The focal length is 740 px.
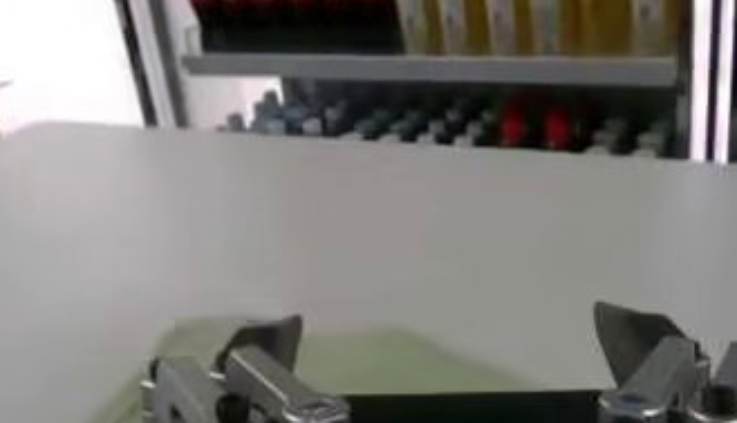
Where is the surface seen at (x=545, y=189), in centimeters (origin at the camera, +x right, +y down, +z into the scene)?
(12.6, -1.6, 51.8)

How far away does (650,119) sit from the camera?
3.918 ft

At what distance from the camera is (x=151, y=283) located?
1.611 ft

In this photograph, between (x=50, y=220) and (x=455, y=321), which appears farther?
(x=50, y=220)

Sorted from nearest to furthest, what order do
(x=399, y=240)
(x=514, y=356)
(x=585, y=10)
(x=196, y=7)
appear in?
(x=514, y=356) < (x=399, y=240) < (x=585, y=10) < (x=196, y=7)

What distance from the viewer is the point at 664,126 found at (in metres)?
1.16

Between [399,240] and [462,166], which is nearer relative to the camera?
[399,240]

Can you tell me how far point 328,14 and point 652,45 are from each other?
1.760ft

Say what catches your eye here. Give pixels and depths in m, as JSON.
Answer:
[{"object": "green cloth", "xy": [384, 363], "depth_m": 0.377}]

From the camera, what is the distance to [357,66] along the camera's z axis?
4.009 feet

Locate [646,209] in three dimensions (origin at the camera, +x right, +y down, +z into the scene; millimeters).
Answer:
(181, -1, 469)

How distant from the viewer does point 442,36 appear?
3.781 ft

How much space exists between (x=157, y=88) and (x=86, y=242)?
194.1 cm

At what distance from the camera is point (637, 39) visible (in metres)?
1.00

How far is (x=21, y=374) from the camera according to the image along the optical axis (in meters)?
0.42

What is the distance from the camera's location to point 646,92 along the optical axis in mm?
1190

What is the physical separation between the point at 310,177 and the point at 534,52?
2.004ft

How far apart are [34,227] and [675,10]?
82.1 cm
